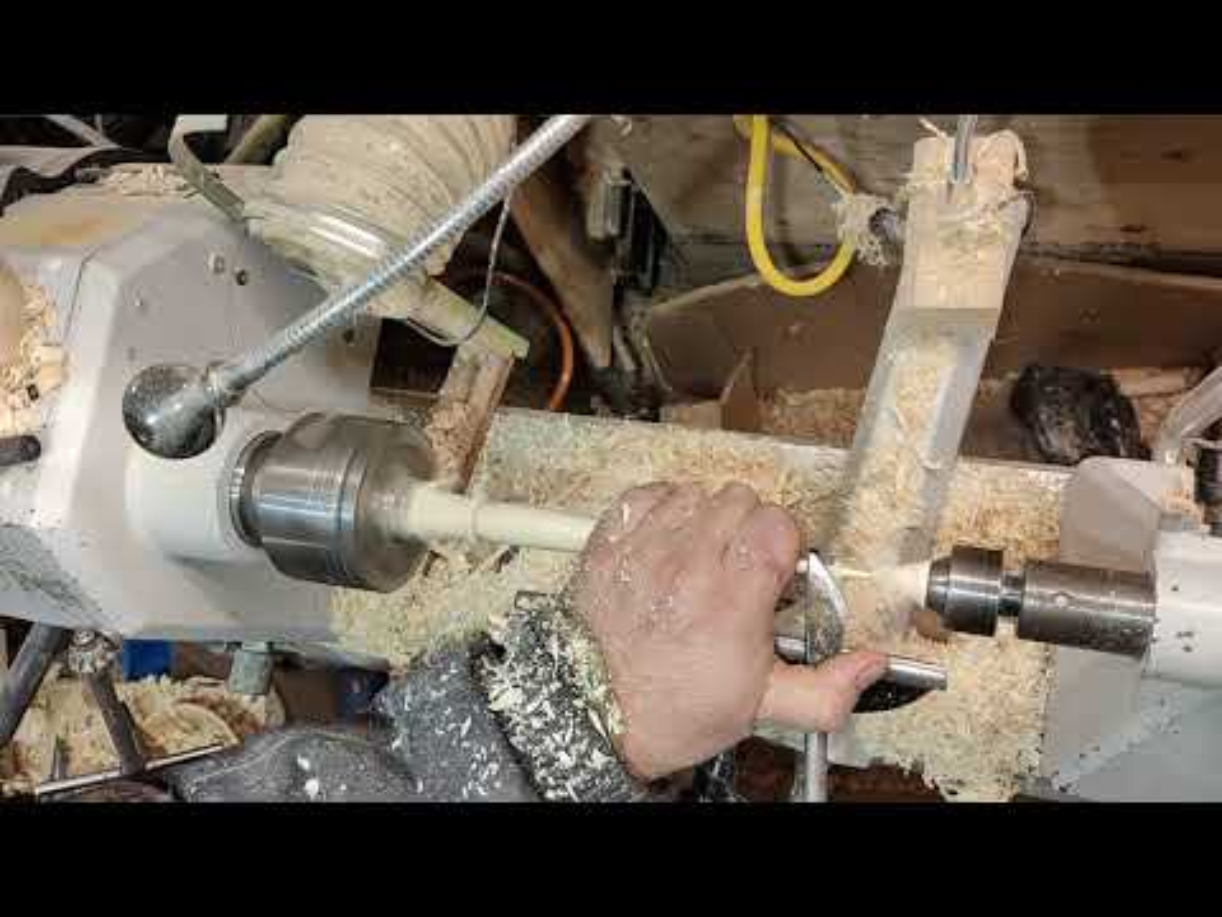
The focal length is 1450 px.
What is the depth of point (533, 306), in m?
1.342
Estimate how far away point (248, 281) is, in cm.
88.6
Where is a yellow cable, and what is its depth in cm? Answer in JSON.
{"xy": [757, 212], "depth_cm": 104.6}
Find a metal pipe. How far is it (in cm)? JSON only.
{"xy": [210, 390], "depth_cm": 79.3}
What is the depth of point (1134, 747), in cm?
87.5
